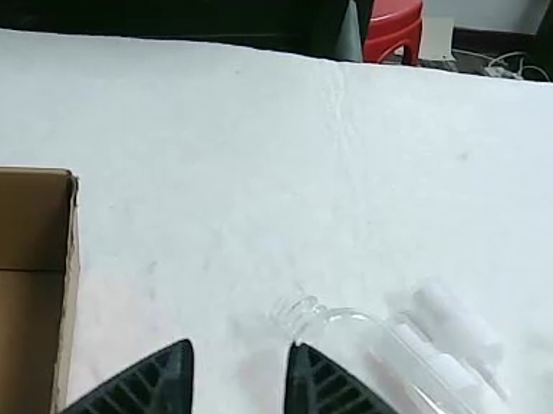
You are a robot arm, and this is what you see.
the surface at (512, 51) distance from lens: 244.4 centimetres
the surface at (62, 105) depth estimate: 36.7 centimetres
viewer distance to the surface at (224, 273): 28.5 centimetres
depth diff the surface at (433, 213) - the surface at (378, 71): -10.4 centimetres
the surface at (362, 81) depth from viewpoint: 42.7 centimetres
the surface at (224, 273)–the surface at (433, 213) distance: 11.6 centimetres
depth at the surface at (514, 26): 239.9 centimetres
